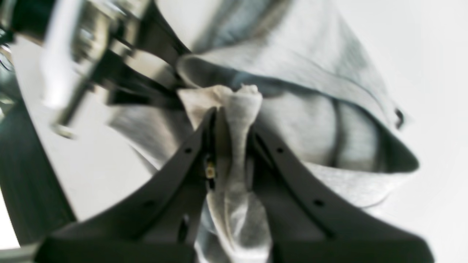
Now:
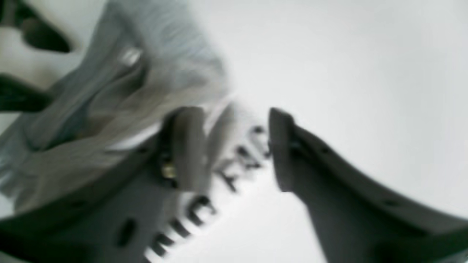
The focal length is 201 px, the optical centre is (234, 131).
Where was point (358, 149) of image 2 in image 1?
[441, 131]
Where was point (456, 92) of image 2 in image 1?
out of view
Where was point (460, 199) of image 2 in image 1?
out of view
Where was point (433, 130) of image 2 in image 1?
out of view
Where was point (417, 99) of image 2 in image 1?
out of view
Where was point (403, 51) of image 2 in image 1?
out of view
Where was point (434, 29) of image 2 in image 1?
out of view
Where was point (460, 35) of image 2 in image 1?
out of view
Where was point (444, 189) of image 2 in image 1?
out of view
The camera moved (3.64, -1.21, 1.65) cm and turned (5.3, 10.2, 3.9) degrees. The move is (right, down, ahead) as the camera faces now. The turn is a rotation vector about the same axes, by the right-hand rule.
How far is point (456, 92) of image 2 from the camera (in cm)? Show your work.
Same point in image 1: out of view, so can't triangulate
Estimated depth: about 23.3 cm
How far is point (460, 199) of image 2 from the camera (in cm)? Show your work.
Same point in image 1: out of view, so can't triangulate
Estimated depth: about 20.1 cm
